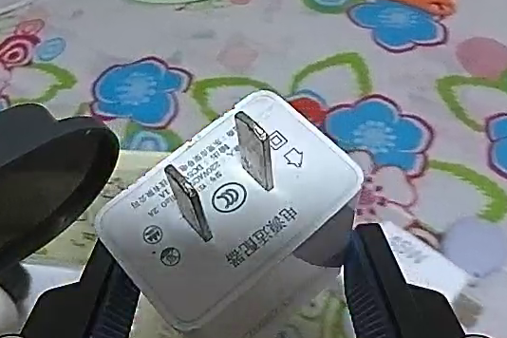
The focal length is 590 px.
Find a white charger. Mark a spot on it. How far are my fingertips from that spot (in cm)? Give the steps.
Where the fingertips would meet: pixel (246, 251), depth ~ 12.9 cm
White charger: pixel (234, 231), depth ~ 8.7 cm
Forward = object depth - fingertip depth = 8.7 - 12.9 = -4.2 cm
Right of the fingertips ~ -0.2 cm
Down from the fingertips ~ -1.5 cm
Straight-line distance = sqrt(forward**2 + right**2 + down**2) = sqrt((-4.2)**2 + (-0.2)**2 + (-1.5)**2) = 4.5 cm
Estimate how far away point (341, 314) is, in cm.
28.3
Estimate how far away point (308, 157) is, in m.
0.095
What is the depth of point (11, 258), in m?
0.145
